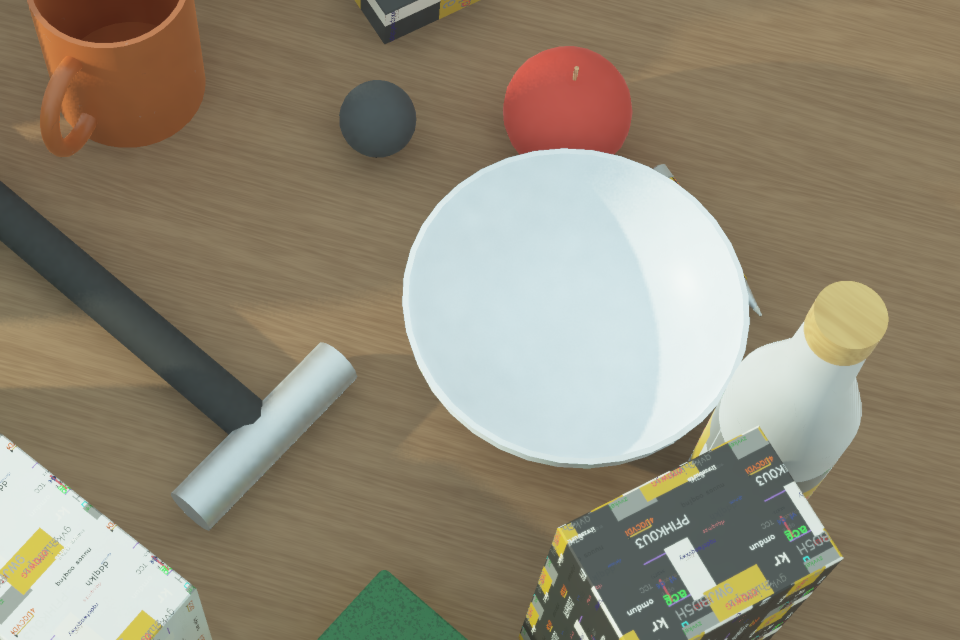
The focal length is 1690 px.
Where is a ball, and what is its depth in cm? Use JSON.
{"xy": [377, 118], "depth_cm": 91.6}
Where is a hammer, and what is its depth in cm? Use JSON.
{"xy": [184, 367], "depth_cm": 86.4}
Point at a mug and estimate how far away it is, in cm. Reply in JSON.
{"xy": [118, 76], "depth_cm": 87.8}
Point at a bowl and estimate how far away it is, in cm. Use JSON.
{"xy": [575, 307], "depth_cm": 91.6}
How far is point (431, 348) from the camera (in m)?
0.875
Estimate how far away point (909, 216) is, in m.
0.959
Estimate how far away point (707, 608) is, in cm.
66.9
